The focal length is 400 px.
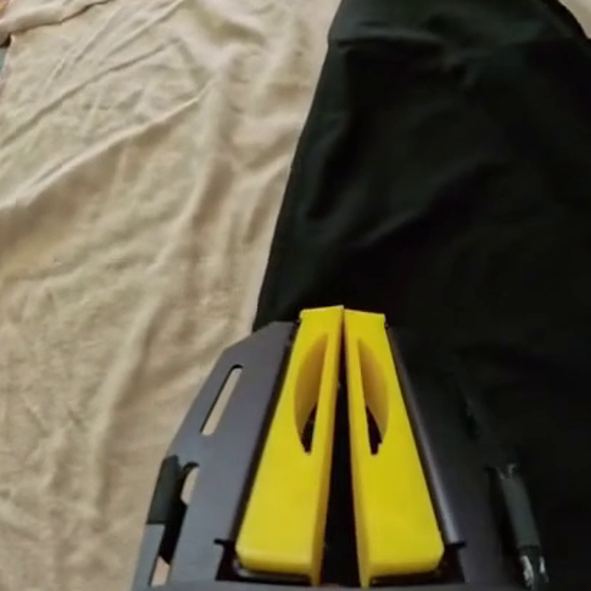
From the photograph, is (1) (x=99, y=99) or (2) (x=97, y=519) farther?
(1) (x=99, y=99)

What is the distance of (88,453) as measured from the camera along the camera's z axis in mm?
170

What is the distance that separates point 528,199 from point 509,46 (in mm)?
119

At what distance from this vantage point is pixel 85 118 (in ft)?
0.749

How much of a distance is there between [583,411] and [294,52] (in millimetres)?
254

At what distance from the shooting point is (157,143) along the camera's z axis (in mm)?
214

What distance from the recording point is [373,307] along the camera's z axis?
17.0cm

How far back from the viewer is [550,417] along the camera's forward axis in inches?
5.82

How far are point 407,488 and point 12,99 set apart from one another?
35.0 centimetres

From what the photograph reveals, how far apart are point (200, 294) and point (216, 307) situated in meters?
0.010

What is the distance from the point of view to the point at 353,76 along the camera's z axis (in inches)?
7.95

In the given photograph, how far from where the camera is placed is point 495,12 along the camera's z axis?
221mm

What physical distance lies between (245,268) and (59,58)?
24.2 cm

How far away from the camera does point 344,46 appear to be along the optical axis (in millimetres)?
206

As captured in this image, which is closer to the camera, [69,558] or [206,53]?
[69,558]

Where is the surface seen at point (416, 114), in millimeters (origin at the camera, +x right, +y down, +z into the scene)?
(63, -98, 199)

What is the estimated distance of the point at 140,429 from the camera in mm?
172

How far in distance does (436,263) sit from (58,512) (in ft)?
0.720

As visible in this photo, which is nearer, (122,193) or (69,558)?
(69,558)

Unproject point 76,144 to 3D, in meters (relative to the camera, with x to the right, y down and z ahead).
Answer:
(-0.136, -0.093, 0.222)

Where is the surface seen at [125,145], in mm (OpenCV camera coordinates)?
(-99, -86, 216)
